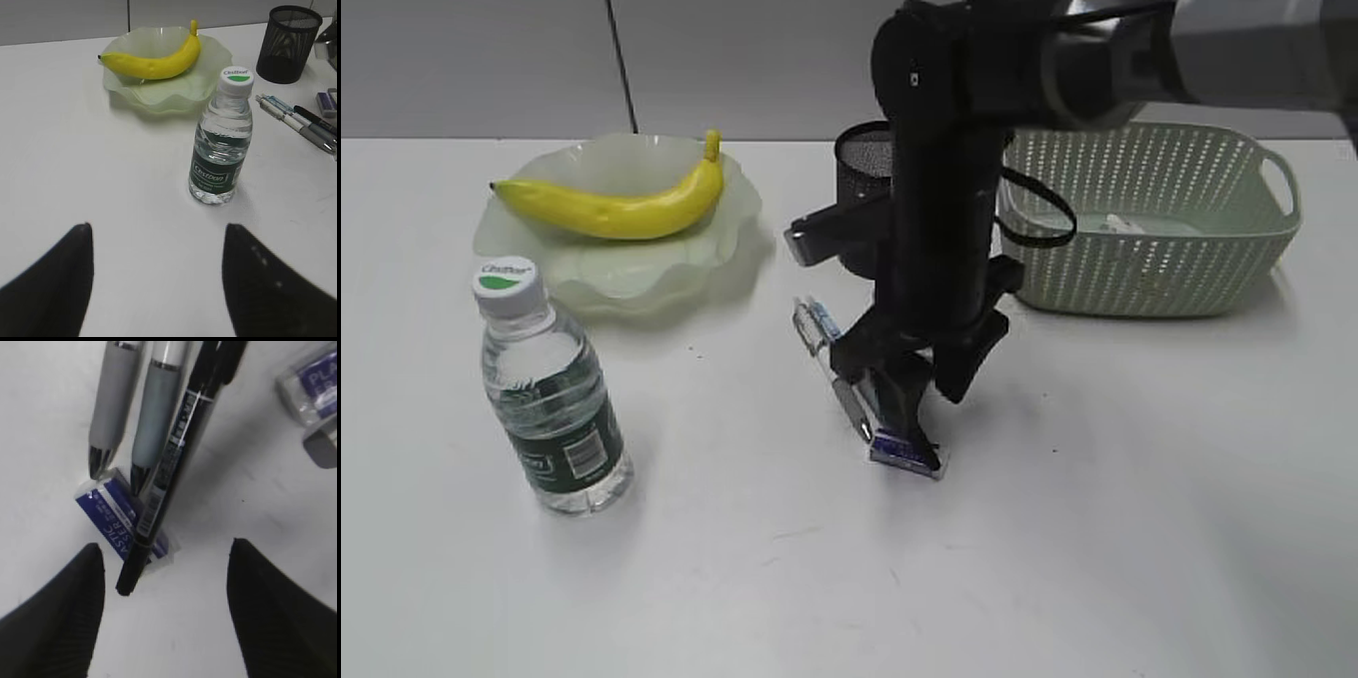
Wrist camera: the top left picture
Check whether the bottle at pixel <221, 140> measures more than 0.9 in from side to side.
Yes

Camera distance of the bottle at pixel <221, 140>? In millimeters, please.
341 mm

